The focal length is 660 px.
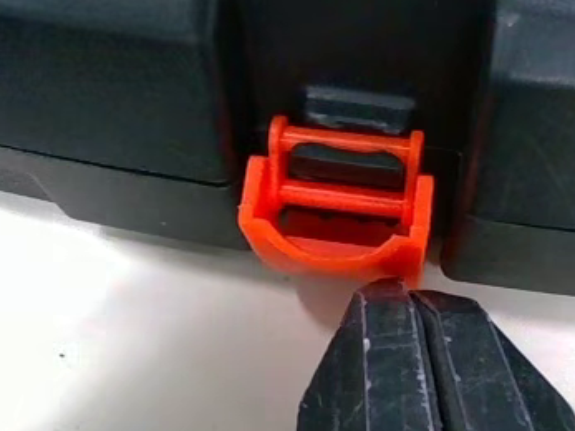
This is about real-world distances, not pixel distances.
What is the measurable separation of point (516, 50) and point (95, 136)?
59 mm

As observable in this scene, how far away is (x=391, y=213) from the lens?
3.71 inches

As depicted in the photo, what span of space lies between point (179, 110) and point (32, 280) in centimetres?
6.7

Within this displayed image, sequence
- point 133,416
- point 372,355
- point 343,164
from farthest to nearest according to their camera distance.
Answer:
point 133,416
point 343,164
point 372,355

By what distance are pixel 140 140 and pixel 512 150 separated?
2.02 inches

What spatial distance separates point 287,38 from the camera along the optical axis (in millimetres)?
86

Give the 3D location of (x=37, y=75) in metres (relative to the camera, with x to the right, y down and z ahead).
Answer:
(-0.032, -0.018, 0.092)

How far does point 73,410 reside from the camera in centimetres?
12.1

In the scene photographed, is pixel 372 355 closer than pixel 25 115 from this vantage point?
Yes

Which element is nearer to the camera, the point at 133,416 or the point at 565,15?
the point at 565,15

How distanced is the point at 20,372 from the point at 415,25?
96mm

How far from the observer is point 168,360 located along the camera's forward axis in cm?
12.5

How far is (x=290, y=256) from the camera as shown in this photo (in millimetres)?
97

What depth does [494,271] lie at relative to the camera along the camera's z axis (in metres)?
0.106

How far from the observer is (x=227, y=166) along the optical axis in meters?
0.098

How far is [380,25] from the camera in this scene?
81 mm

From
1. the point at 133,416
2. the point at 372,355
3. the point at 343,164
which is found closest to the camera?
the point at 372,355

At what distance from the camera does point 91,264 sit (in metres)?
0.139

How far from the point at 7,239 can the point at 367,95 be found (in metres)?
0.091

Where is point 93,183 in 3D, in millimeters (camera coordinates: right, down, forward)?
(-31, -5, 113)

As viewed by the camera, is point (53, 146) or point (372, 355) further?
point (53, 146)

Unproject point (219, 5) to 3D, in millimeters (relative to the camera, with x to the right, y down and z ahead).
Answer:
(-7, -24, 80)

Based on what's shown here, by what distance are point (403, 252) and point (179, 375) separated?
0.177 feet
